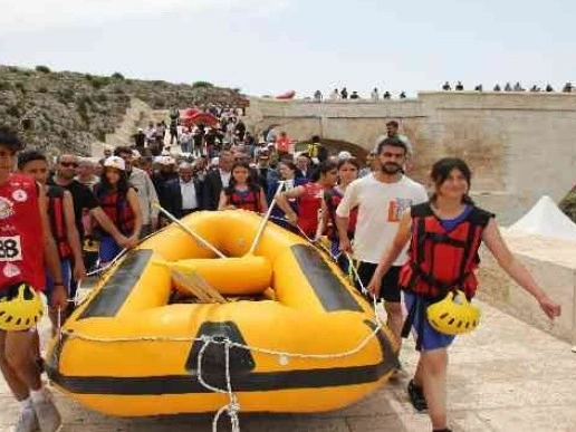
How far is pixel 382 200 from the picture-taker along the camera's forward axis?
4395 mm

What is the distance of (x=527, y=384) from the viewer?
455 cm

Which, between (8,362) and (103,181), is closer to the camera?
(8,362)

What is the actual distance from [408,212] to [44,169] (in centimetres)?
251

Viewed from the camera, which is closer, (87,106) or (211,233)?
(211,233)

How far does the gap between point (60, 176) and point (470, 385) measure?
129 inches

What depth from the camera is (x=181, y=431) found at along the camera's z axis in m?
3.65

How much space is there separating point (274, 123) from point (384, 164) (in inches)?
789

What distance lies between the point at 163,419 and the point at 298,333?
1.16 m

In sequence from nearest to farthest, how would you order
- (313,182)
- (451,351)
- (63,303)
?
(63,303)
(451,351)
(313,182)

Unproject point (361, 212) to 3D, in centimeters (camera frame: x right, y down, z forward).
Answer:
(49, -2, 448)

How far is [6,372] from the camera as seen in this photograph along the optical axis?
3464 millimetres

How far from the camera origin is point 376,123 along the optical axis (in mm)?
25393

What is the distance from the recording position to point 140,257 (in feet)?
14.9

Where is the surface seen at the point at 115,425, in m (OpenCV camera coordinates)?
(-1.00, 1.22, 3.73)

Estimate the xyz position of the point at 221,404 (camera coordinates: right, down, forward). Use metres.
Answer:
(-0.32, 0.91, 3.13)

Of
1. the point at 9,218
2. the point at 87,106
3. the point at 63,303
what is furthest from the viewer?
the point at 87,106

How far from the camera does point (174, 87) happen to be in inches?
2180

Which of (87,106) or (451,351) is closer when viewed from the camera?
(451,351)

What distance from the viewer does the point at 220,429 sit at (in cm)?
370

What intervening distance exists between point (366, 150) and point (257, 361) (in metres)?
23.0

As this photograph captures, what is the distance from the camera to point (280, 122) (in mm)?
24035

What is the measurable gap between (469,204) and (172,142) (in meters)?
23.1
